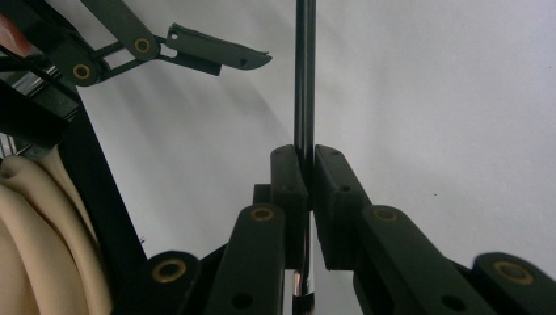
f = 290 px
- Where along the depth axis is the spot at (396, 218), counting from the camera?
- approximately 0.068 meters
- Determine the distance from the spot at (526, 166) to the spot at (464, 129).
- approximately 0.030 meters
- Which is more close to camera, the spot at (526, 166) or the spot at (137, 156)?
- the spot at (526, 166)
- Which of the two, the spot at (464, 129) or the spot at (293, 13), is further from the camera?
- the spot at (293, 13)
